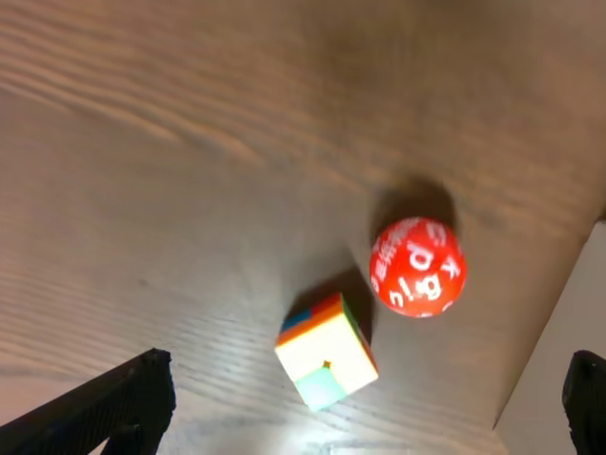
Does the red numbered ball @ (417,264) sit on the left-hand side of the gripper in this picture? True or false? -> False
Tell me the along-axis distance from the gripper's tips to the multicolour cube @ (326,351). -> About 125mm along the axis.
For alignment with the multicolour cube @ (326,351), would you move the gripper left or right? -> I'd say left.
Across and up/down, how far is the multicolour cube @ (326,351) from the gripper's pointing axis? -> It's 22mm left and 110mm down in the gripper's frame.
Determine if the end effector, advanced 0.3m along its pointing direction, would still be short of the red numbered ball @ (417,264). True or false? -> False
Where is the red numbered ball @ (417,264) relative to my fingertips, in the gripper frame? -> Move 33mm right, 54mm down and 139mm forward.
